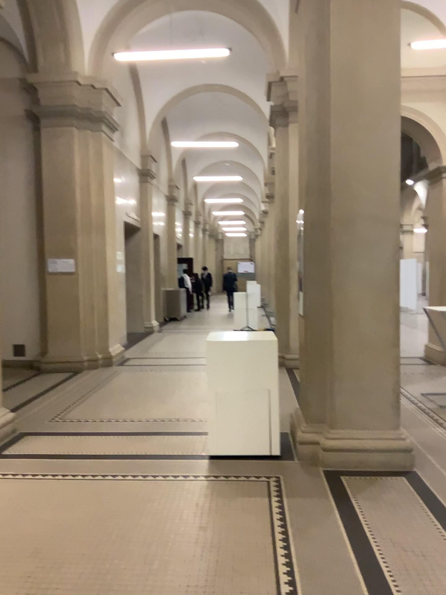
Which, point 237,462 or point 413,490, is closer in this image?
point 413,490

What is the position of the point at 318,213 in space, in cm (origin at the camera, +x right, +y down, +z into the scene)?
(77, -62, 396)

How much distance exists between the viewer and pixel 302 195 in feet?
13.6

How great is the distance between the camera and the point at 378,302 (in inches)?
155

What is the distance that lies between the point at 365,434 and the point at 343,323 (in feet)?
2.98

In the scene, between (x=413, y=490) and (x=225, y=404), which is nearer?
(x=413, y=490)

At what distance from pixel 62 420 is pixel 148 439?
1.03m

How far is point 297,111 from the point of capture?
4.14 meters

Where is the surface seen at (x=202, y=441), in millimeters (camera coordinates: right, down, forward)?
(-177, 1339, 4375)

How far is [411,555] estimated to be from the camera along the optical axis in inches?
105

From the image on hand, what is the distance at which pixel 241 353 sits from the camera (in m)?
4.07

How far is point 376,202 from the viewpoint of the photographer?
154 inches

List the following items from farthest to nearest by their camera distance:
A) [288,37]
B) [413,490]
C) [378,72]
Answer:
[288,37]
[378,72]
[413,490]

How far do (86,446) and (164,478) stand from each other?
1002 mm

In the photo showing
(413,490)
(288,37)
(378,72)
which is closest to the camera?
(413,490)

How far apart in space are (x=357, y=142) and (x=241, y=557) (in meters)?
3.03

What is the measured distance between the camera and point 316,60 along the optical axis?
3.96 meters

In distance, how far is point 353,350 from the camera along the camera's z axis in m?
3.96

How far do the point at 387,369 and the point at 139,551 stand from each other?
7.67 ft

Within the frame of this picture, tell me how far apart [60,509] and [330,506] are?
176 cm

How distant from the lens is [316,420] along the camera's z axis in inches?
160

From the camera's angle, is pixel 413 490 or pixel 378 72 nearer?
pixel 413 490

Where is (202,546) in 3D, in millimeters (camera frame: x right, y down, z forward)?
(-112, 1429, 2756)
